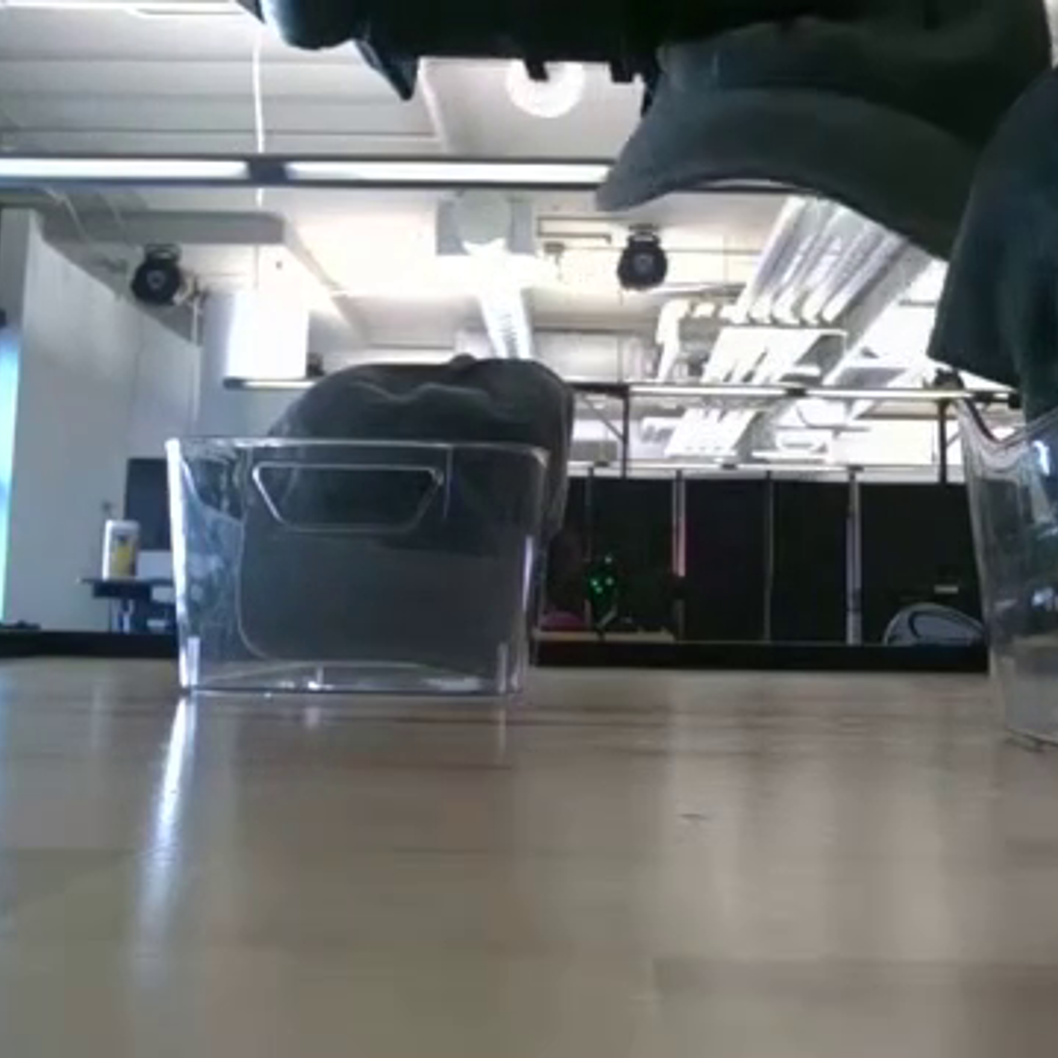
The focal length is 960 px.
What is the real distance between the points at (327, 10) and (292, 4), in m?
0.016
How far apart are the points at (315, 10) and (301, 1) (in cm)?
0.9
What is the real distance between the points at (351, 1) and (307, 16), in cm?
2.2
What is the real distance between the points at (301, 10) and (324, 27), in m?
0.017
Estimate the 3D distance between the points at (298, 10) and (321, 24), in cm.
1.5
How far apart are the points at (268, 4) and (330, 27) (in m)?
0.029
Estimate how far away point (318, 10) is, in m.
0.449
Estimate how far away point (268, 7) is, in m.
0.457
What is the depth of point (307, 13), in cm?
44.9
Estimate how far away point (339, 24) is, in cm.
46.4
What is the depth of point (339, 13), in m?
0.456
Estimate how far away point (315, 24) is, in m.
0.459
